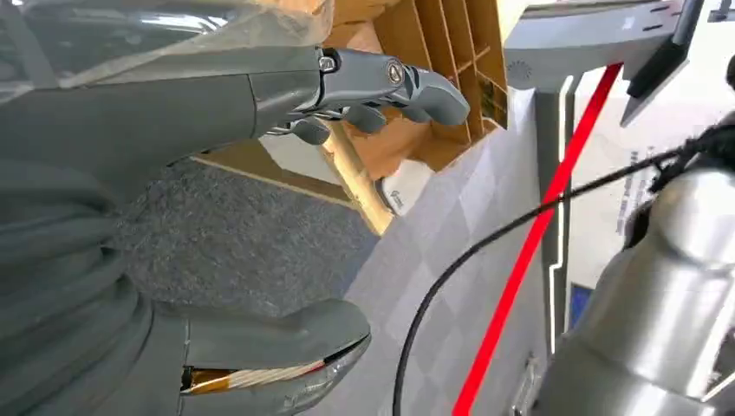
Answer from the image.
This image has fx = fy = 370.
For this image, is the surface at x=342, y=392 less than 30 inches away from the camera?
no
